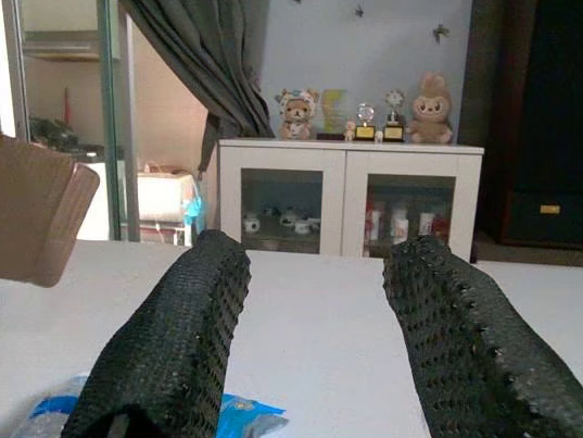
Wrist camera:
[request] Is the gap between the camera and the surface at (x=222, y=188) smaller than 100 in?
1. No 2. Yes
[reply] 2
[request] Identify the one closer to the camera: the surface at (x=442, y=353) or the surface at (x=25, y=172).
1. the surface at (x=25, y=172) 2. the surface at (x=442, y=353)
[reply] 2
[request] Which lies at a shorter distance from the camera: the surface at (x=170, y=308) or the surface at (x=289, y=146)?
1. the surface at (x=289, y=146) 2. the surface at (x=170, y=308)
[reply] 2
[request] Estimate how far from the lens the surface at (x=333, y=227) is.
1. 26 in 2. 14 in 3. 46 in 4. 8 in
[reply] 3
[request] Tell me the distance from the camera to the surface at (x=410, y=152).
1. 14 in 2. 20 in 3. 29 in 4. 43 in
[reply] 4
